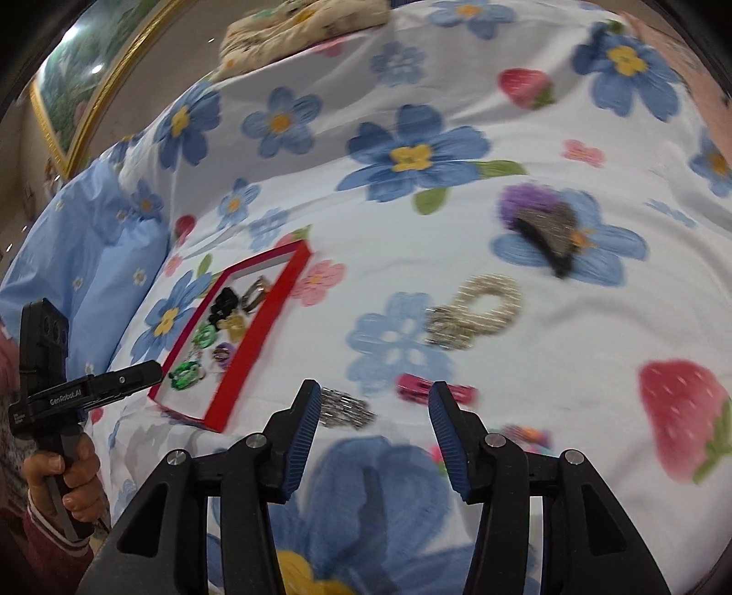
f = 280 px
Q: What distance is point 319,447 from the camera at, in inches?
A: 7.0 in
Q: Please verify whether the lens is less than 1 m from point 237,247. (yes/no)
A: yes
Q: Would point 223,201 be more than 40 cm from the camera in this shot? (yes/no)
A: yes
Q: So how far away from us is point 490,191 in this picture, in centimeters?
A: 33.1 cm
